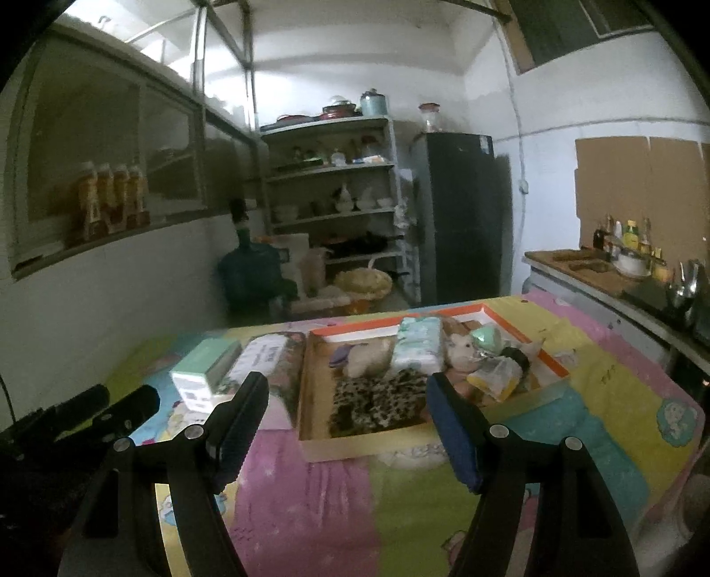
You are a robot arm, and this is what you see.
Q: What's the camera depth reading for pixel (546, 377)? No need to be exact.
A: It's 261 mm away.
Q: How far from the camera would you say the white plush at pixel (368, 360) is? No need to be exact.
A: Somewhere near 298 mm.
Q: I'd like the distance from the camera to the pale tissue pack at pixel (420, 344). No need to be exact.
A: Roughly 280 mm.
Q: I want the one farther from the camera, the leopard-print cloth at pixel (377, 400) or pixel (463, 178).
A: Pixel (463, 178) is the more distant one.
Q: Could you figure out which of pixel (541, 204) and the orange-rimmed tray at pixel (355, 331) is farther away?
A: Probably pixel (541, 204).
Q: Compute the depth of pixel (562, 276) in camera coordinates. No need to be exact.
A: Its depth is about 820 mm.
Q: How far is the pale tissue pack at pixel (420, 344) located from the leopard-print cloth at pixel (377, 400)? No need to be exact.
A: approx 73 mm
